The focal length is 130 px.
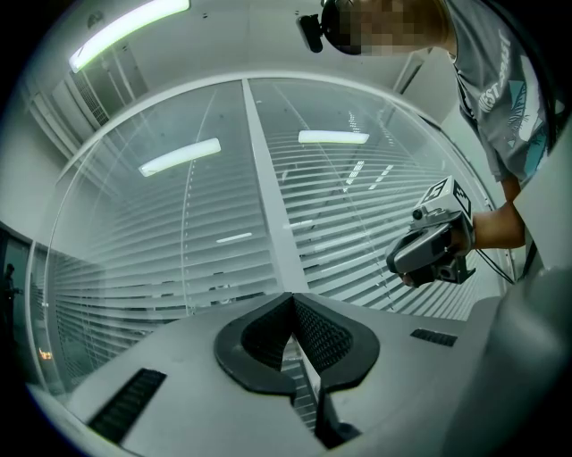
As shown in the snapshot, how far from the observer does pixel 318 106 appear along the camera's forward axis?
1.613ft

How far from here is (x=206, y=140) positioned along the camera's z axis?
335 millimetres

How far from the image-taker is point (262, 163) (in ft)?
0.845

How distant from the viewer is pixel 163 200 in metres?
0.253

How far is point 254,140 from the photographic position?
0.942 feet
